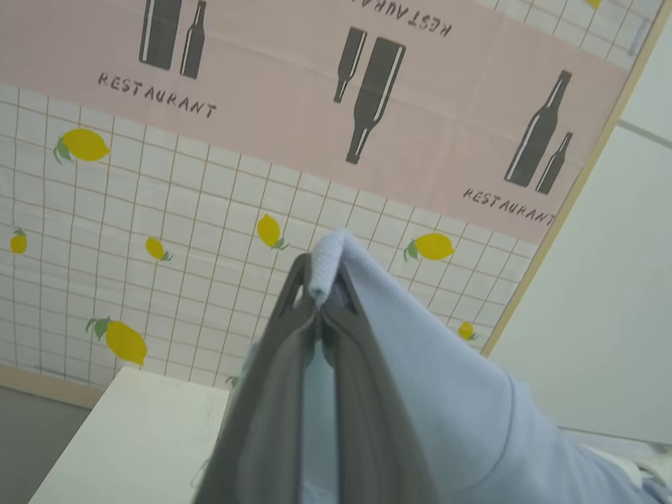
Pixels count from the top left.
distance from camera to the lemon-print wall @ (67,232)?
approximately 53.3 centimetres
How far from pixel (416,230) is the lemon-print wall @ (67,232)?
approximately 59.7 centimetres
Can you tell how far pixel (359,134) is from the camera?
approximately 52.8 centimetres
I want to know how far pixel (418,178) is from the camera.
approximately 56.6 centimetres
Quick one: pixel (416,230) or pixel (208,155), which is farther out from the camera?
pixel (416,230)
